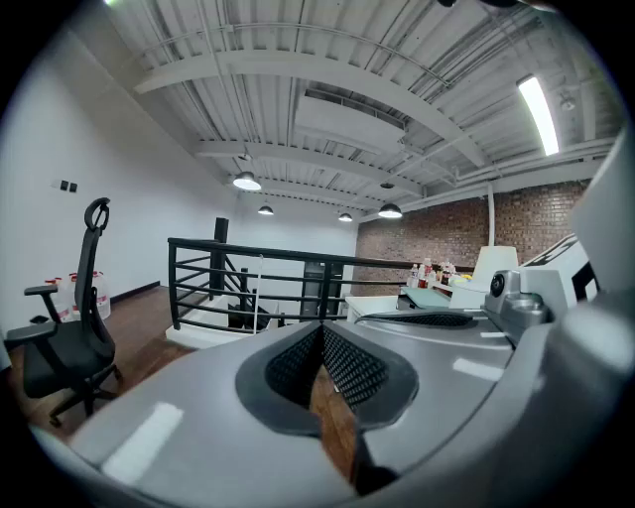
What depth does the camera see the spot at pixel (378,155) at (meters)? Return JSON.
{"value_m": 2.68}
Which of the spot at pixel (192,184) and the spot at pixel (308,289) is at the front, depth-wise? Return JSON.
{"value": "spot at pixel (192,184)"}
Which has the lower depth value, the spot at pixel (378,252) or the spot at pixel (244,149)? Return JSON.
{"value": "spot at pixel (244,149)"}
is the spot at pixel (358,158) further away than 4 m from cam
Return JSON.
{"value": false}
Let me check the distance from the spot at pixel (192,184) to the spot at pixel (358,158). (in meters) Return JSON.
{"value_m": 3.68}
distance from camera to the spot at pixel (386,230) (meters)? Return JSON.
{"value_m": 5.14}
